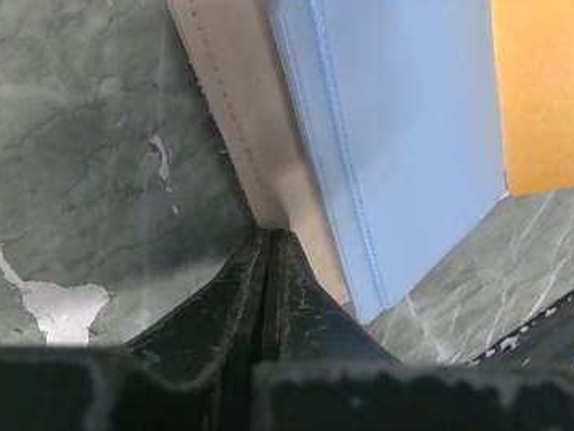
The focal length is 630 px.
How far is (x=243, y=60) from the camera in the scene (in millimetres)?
116

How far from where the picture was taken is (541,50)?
0.145m

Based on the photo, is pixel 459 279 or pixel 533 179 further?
pixel 459 279

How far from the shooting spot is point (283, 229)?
0.145m

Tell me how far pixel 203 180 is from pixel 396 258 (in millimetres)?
57

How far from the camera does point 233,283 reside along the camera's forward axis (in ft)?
0.356

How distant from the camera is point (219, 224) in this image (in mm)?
144

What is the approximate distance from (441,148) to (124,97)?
77mm

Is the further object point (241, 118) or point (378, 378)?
point (241, 118)

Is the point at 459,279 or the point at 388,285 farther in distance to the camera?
the point at 459,279

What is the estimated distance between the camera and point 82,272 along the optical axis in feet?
0.436

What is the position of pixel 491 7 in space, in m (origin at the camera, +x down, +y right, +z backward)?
(-0.047, 0.046, -0.137)

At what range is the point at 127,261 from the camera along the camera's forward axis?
137 mm

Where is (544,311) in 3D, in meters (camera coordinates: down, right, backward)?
(0.039, 0.105, -0.258)

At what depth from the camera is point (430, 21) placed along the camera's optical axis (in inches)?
5.04

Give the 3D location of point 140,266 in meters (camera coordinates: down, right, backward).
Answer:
(0.011, -0.032, -0.140)

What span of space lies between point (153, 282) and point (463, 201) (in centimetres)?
8.4

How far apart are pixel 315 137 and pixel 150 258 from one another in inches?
1.78

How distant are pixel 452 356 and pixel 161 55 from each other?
17.6 centimetres

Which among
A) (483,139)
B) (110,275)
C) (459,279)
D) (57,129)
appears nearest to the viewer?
(57,129)

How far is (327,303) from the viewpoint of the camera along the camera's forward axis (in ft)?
0.328

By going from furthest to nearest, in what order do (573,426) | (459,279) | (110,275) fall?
(459,279) → (110,275) → (573,426)

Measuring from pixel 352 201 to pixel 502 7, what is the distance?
0.055 m
